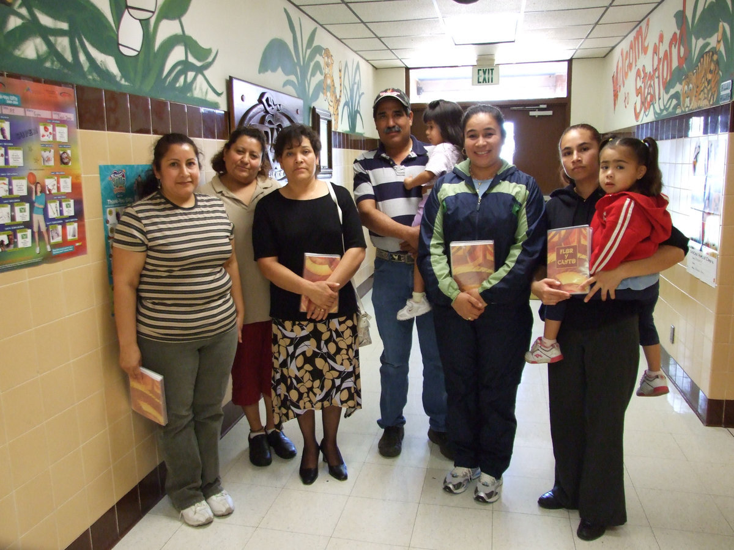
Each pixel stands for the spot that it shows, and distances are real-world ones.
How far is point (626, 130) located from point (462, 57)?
77.2 inches

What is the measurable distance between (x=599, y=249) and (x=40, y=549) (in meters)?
1.93

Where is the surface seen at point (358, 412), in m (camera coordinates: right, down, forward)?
(-0.05, 0.75, 3.05)

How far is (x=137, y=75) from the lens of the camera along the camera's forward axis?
6.84 feet

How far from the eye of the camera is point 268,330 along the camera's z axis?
2520mm

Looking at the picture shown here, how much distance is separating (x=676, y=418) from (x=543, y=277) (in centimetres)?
152

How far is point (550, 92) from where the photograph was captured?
6.38 meters

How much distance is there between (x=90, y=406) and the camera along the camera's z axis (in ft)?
6.13

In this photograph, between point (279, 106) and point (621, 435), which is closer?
point (621, 435)

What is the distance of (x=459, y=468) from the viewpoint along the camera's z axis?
2.27 meters

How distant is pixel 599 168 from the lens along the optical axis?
1.84 m

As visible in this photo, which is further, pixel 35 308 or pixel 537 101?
pixel 537 101

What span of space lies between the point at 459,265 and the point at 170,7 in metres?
1.60

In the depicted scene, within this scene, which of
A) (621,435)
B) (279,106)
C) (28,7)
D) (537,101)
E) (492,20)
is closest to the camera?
(28,7)

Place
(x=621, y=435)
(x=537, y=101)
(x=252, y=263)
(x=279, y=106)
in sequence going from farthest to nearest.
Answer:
(x=537, y=101), (x=279, y=106), (x=252, y=263), (x=621, y=435)

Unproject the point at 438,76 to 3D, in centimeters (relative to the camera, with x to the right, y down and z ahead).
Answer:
(85, -235, 659)

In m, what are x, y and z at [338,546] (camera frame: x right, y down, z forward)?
(-0.10, 0.96, 1.98)

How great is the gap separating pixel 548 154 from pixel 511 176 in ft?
16.0

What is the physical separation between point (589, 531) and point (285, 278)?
4.66 feet

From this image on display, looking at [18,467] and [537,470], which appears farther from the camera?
[537,470]

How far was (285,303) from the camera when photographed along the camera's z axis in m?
2.22

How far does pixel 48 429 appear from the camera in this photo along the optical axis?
1.69 metres

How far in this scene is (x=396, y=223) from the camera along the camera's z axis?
2352 mm
